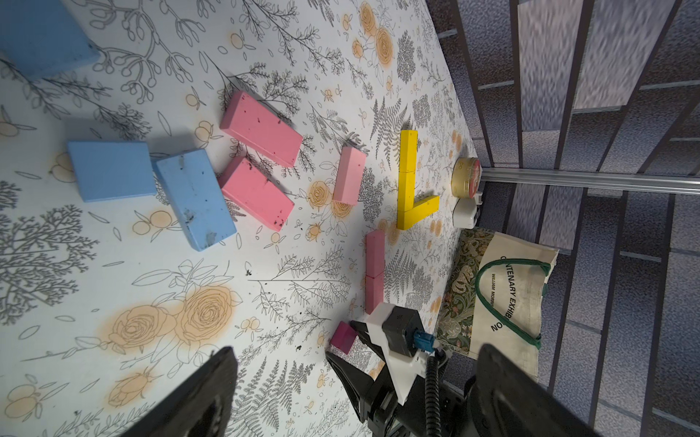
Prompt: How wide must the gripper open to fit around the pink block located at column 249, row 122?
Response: Somewhere near 3.0cm.

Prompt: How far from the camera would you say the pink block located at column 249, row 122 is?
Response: It's roughly 18.1cm from the lens.

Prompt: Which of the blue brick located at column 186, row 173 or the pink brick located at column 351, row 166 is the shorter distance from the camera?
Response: The blue brick, it seems.

